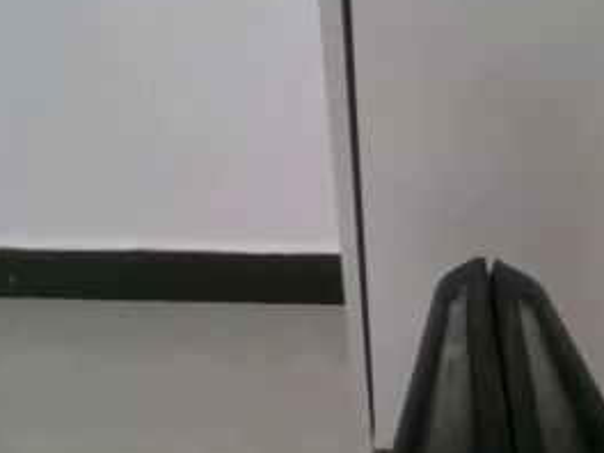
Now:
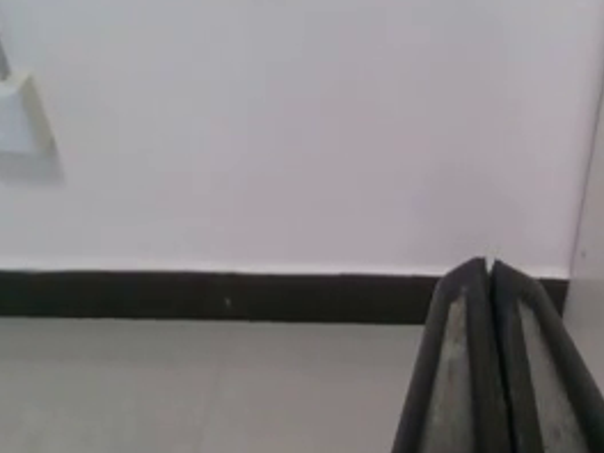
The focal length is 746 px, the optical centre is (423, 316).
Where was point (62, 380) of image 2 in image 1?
out of view
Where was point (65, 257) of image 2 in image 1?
out of view
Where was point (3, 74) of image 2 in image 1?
out of view
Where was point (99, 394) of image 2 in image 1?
out of view
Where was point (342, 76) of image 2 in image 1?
[57, 26]
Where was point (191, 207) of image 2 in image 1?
out of view
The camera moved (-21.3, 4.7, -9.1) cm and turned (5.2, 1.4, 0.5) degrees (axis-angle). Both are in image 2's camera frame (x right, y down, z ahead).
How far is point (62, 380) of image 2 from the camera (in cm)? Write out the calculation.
Same point in image 1: out of view, so can't triangulate
Depth ≈ 75.9 cm
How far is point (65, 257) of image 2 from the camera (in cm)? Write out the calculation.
Same point in image 1: out of view, so can't triangulate
Depth ≈ 76.6 cm
